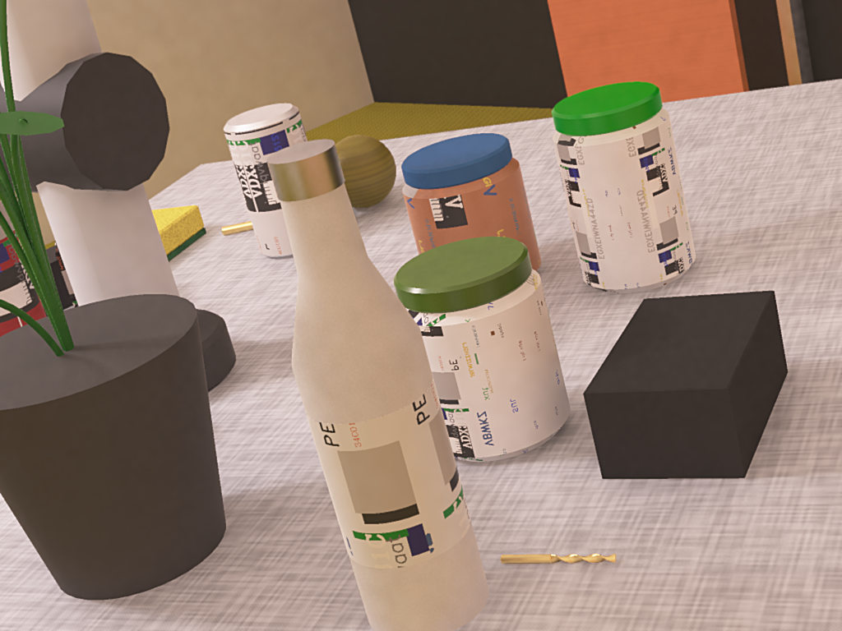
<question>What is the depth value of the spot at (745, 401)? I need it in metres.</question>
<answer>0.750</answer>
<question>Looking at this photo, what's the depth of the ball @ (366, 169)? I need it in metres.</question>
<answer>1.310</answer>
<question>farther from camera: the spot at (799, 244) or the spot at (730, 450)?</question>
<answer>spot at (799, 244)</answer>
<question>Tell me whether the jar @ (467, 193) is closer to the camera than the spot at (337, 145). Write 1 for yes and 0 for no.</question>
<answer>1</answer>
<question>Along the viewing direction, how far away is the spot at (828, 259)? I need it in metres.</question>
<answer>0.976</answer>
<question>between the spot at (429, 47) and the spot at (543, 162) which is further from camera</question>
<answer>spot at (429, 47)</answer>
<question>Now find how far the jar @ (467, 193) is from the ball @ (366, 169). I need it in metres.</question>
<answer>0.298</answer>
